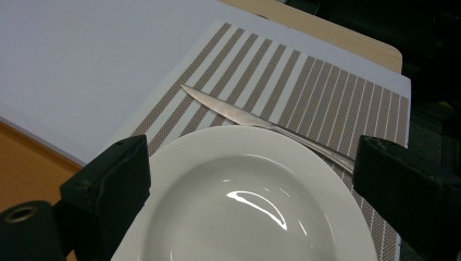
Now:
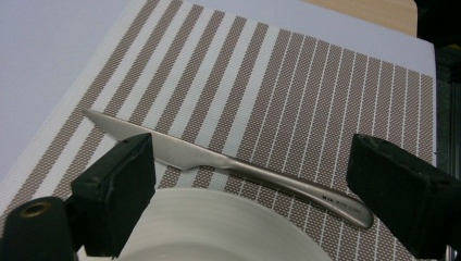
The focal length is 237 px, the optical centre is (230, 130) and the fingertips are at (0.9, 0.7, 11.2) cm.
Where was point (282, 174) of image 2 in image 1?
[306, 138]
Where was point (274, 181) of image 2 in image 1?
[301, 141]
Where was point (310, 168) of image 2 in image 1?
[324, 138]
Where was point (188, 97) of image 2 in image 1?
[247, 87]
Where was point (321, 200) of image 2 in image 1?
[330, 157]
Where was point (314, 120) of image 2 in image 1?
[328, 112]
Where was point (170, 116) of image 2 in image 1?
[235, 96]
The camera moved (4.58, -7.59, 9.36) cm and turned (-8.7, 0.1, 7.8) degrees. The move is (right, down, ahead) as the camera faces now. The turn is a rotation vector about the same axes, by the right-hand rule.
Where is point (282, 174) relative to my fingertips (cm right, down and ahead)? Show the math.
Same point in image 1: (306, 138)
Lens distortion: small
With the camera's turn undone = (306, 138) rotated by (8.7, -0.1, -7.8) degrees = (304, 91)
Shift in y = 91 - 174 = -83 px
Pixels from centre = 91 - 130 = -39 px
Depth = (focal length * move down - pixels from centre * move ahead) / shift = (237 * (-7.59) - (-39) * 9.36) / (-83) = (-1798.83 - (-365.04)) / (-83) = -1433.79 / (-83) = 17.3 cm
Right of the camera = (x - centre x) * depth / focal length = (282 - 230) * 17.3 / 237 = 3.8 cm
Down from the camera = (y - centre y) * depth / focal length = (174 - 130) * 17.3 / 237 = 3.2 cm
Offset = (right, down, depth) - fingertips = (3.8, 3.2, 17.3) - (0.9, 0.7, 11.2) = (2.9, 2.5, 6.1) cm
Between the fingers? no
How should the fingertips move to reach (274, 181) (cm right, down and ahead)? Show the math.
Same point in image 1: (301, 141)
Lens distortion: small
With the camera's turn undone = (301, 141) rotated by (8.7, -0.1, -7.8) degrees = (299, 95)
Shift in y = 95 - 181 = -86 px
Pixels from centre = 95 - 130 = -35 px
Depth = (focal length * move down - pixels from centre * move ahead) / shift = (237 * (-7.59) - (-35) * 9.36) / (-86) = (-1798.83 - (-327.6)) / (-86) = -1471.23 / (-86) = 17.1 cm
Right of the camera = (x - centre x) * depth / focal length = (274 - 230) * 17.1 / 237 = 3.2 cm
Down from the camera = (y - centre y) * depth / focal length = (181 - 130) * 17.1 / 237 = 3.7 cm
Offset = (right, down, depth) - fingertips = (3.2, 3.7, 17.1) - (0.9, 0.7, 11.2) = (2.3, 3.0, 5.9) cm
Between the fingers? no
